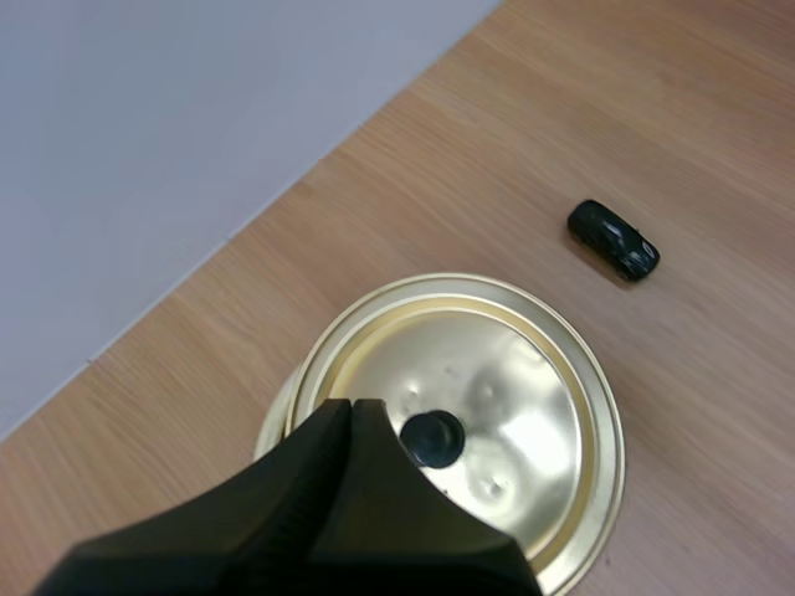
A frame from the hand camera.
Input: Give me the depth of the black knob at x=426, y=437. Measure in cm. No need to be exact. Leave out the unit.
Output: 23
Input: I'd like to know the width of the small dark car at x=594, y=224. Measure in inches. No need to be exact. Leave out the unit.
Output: 1
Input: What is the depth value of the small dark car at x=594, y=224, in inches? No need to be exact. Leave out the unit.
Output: 13
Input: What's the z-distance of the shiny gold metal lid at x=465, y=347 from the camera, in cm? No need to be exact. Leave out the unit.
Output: 26
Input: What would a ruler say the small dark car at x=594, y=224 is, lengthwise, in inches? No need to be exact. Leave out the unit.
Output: 3
